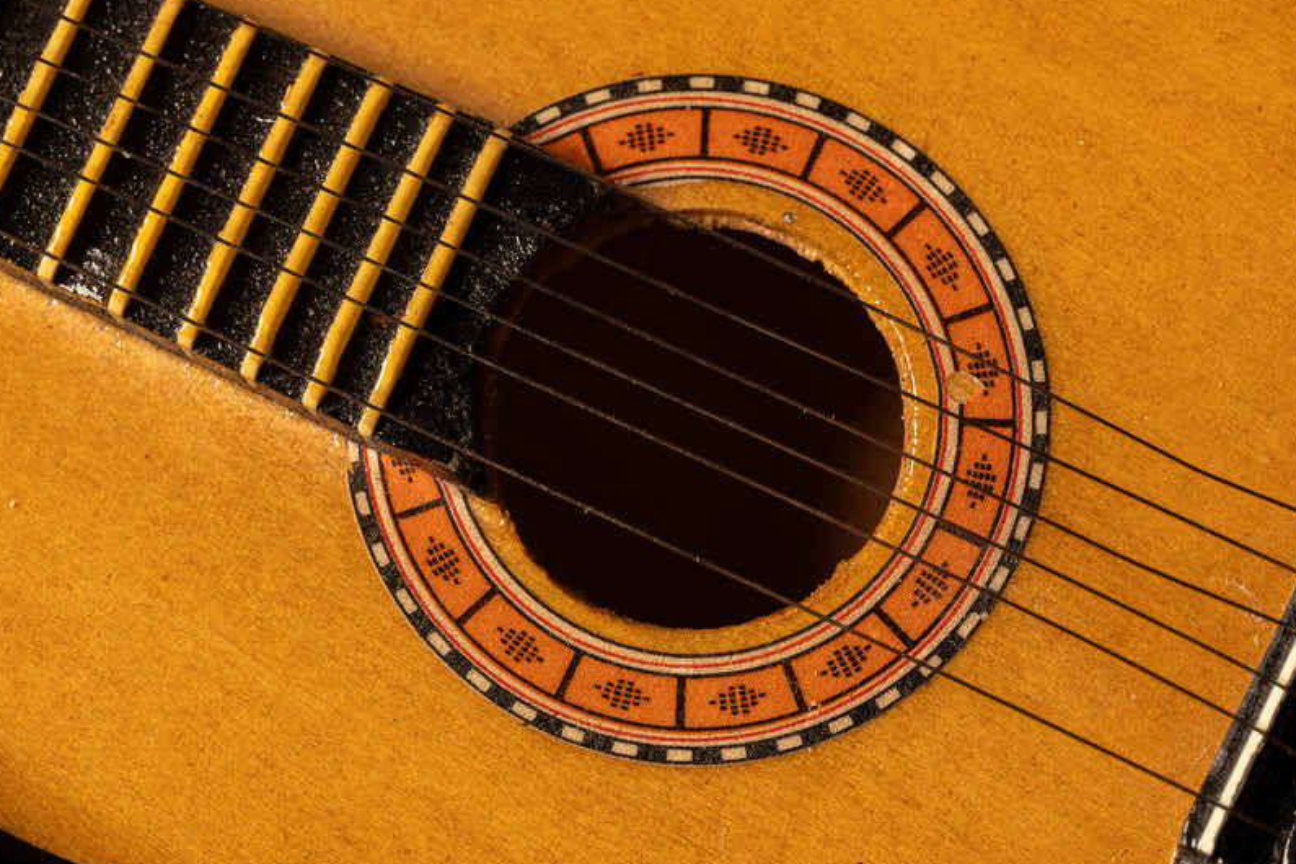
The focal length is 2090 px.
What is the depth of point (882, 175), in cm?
8.6
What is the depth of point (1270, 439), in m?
0.083
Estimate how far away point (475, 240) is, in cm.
8.5
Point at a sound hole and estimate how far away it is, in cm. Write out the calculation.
Position in the image: (688, 424)
Opposite edges: (498, 346), (889, 498)
Apparent span = sqrt((889 - 498)^2 + (498 - 346)^2) = 420 px
Real span ≈ 2.2 cm
Distance from the camera = focal length * real span / apparent span = 2090 * 2.2 / 420 = 10.9 cm
